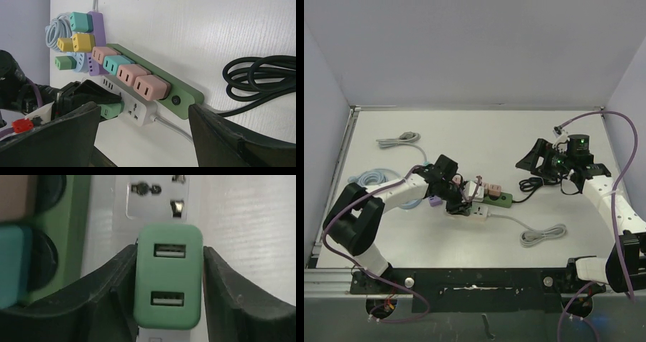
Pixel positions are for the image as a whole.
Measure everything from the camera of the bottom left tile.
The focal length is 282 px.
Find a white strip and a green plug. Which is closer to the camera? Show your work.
White strip: at (193, 181), depth ≈ 15.8 cm
Green plug: at (167, 288), depth ≈ 11.2 cm
Depths: 11.2 < 15.8
Answer: green plug
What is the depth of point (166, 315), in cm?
10.9
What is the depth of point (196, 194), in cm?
15.9
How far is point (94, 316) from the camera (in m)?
0.071
